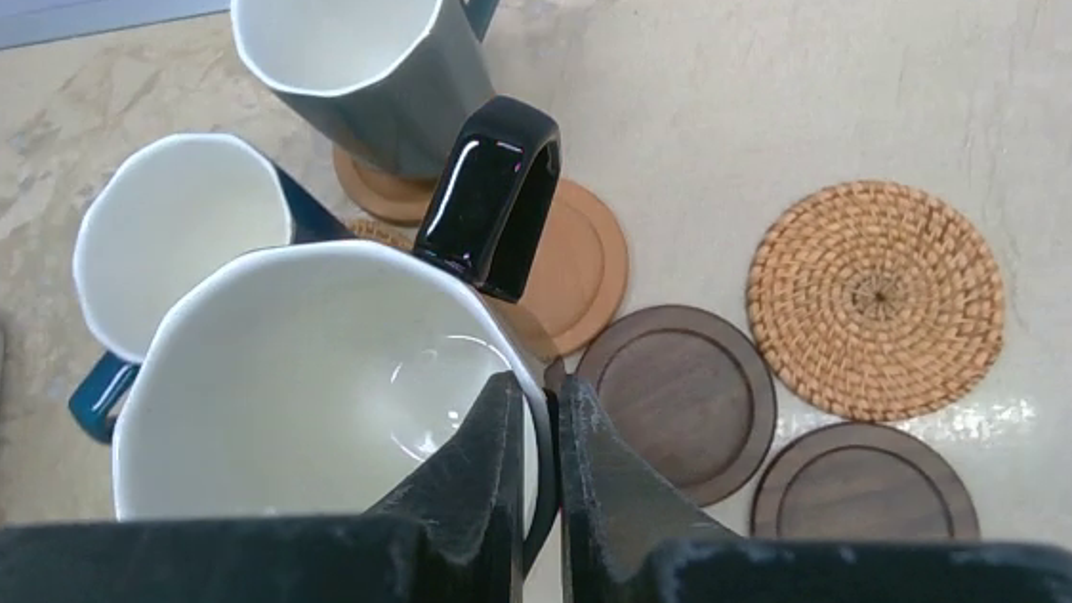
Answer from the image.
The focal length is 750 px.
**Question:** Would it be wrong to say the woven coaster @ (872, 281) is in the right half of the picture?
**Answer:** no

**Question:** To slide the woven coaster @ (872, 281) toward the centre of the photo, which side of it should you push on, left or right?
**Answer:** right

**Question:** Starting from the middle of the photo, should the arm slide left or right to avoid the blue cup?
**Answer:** right

